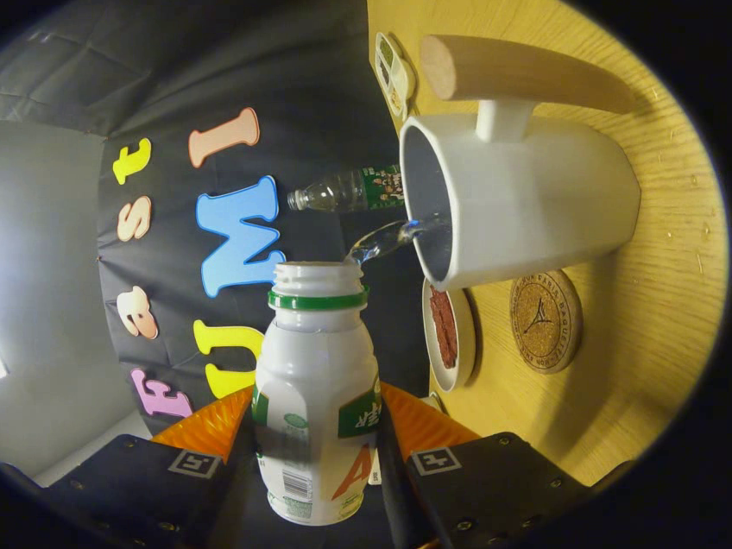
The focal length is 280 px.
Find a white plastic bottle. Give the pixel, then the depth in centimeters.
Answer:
[317, 398], 8.6 centimeters

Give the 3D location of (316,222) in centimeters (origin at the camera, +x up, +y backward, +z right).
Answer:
(15.9, -73.0, -12.9)

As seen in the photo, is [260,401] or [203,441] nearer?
[203,441]

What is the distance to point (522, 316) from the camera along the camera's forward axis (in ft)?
0.58

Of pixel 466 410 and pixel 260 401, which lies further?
pixel 466 410

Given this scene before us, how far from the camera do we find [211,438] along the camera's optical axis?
0.234 ft

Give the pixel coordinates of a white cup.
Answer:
(520, 200)

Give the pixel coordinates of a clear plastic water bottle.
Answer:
(351, 190)

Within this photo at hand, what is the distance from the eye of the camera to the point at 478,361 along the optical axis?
0.28 m

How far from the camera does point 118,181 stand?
2.423 feet

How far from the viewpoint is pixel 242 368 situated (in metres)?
0.79

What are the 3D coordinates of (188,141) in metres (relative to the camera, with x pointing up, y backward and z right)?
(0.519, -0.706, -0.571)

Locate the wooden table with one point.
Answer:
(659, 312)

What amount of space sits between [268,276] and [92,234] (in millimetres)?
1017

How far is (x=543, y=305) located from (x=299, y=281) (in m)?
0.14

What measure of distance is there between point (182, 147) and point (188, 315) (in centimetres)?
66.2

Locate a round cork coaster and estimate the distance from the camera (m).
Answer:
(545,321), 0.147 m

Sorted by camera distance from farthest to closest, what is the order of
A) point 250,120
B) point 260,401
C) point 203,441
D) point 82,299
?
1. point 82,299
2. point 250,120
3. point 260,401
4. point 203,441

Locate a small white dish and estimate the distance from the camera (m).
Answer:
[466,343], 0.266 m

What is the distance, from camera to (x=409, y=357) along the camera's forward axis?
741 mm

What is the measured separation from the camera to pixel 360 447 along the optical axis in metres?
0.10

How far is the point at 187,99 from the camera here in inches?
25.34

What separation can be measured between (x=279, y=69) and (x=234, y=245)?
0.68 metres
